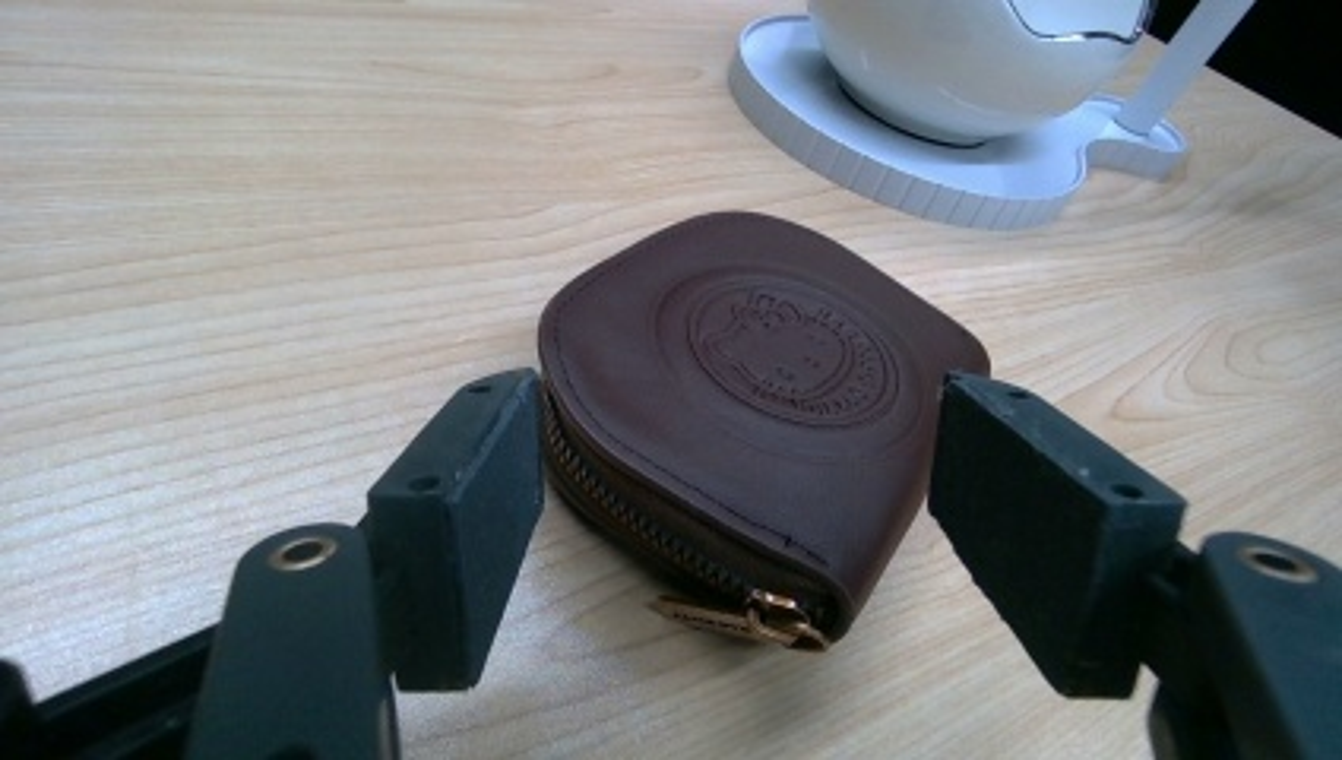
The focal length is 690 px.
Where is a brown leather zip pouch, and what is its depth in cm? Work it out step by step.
Position in the image: (748, 359)
Edges: (547, 313), (910, 519)
Span in the image = √((910 - 547)² + (519 - 313)²) = 417 px
Actual span ≈ 8.3 cm
Distance from the camera = focal length · actual span / span in the image = 690 · 8.3 / 417 = 13.7 cm
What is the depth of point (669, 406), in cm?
13.2
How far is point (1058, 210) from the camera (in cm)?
29.2
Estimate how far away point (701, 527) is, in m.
0.120
